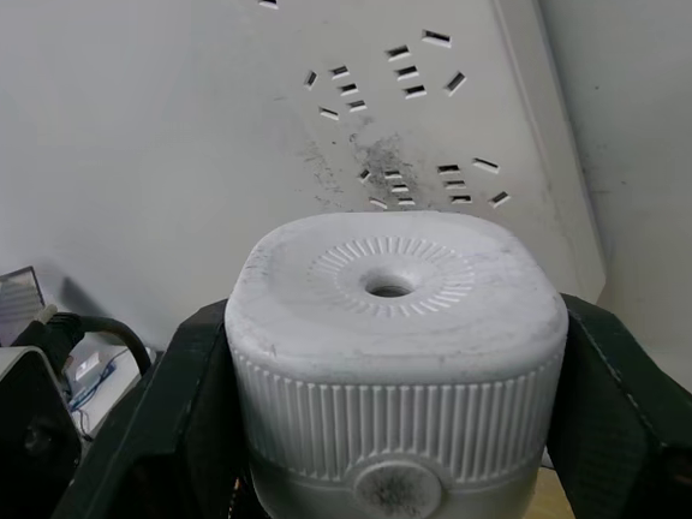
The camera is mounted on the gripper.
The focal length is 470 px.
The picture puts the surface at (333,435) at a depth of 3 inches.
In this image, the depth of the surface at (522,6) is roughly 5 inches.
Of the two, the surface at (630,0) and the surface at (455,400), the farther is the surface at (630,0).
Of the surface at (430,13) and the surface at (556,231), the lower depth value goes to the surface at (430,13).
